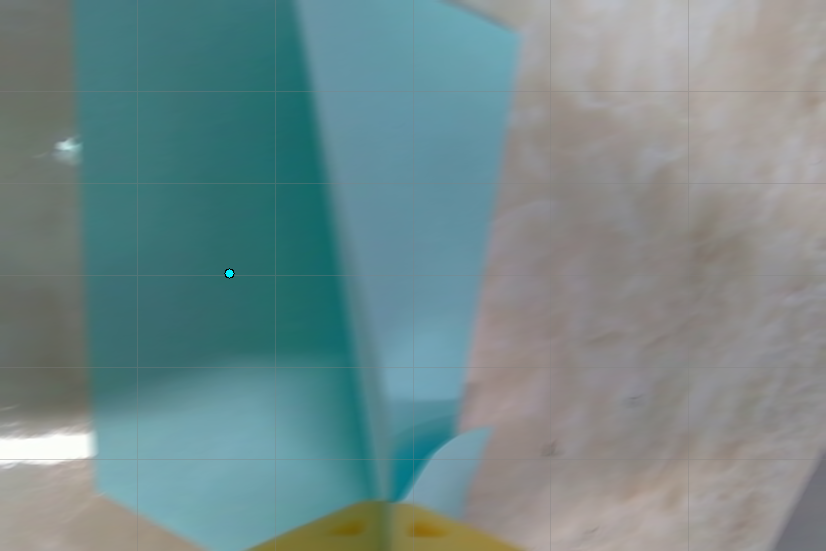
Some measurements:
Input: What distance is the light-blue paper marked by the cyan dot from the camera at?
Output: 10.3cm
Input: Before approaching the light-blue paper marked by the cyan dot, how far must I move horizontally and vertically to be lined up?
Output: 3.0cm left, 3.7cm up
